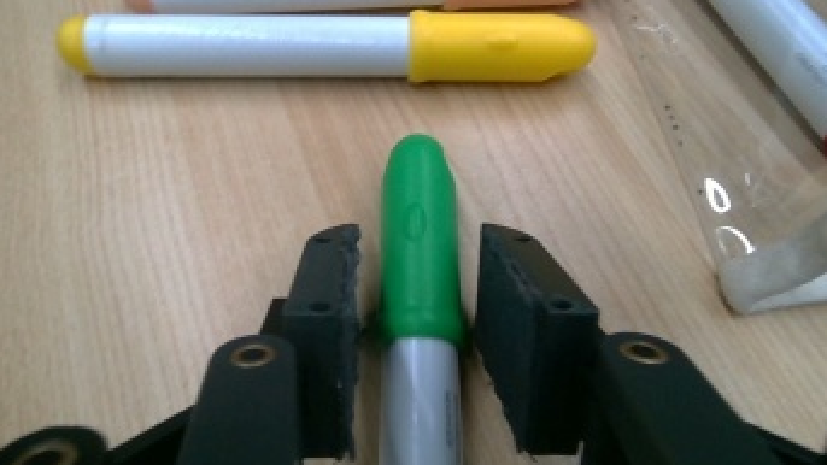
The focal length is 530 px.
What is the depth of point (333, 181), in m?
0.127
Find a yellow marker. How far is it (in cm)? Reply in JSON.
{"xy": [483, 46], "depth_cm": 13.2}
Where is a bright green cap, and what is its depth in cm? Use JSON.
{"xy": [420, 312], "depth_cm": 8.5}
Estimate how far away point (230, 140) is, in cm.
13.2
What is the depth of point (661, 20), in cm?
15.2
